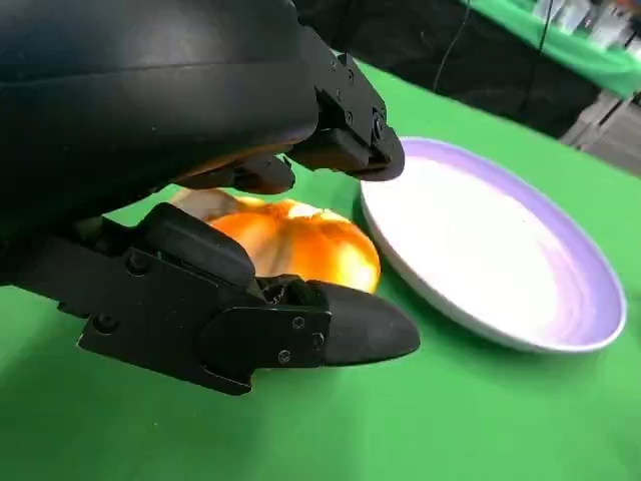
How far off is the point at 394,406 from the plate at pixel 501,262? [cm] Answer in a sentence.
Measured point to point, the plate at pixel 501,262 and the point at 394,406 are 15.6 cm apart.
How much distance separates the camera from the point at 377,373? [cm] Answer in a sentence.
The distance between the lens and the point at 377,373 is 18.4 cm.
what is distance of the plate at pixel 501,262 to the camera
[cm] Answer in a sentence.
In camera coordinates, the plate at pixel 501,262 has a depth of 28.3 cm.
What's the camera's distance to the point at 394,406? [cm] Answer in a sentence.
The range from the camera to the point at 394,406 is 17.5 cm.
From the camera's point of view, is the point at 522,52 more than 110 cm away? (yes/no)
no
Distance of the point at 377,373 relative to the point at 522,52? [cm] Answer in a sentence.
The direct distance between the point at 522,52 and the point at 377,373 works out to 93.4 cm.
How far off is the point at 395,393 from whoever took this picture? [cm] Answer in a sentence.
Seen from the camera, the point at 395,393 lies at a depth of 18.0 cm.
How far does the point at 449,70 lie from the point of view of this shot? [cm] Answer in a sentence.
In camera coordinates, the point at 449,70 has a depth of 90.9 cm.
